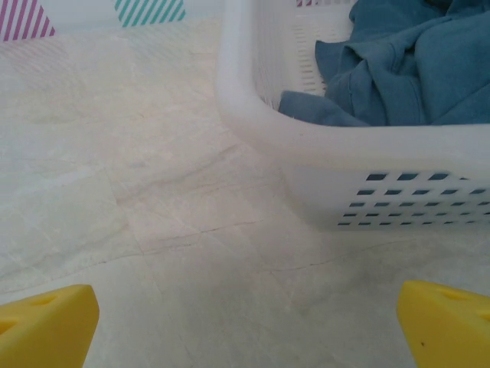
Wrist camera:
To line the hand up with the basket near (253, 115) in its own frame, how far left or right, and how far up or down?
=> Right 2 mm and up 51 mm.
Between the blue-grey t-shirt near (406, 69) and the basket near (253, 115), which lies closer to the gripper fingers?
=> The basket.
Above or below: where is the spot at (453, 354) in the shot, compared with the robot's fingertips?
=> Below.
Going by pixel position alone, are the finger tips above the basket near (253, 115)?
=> No.
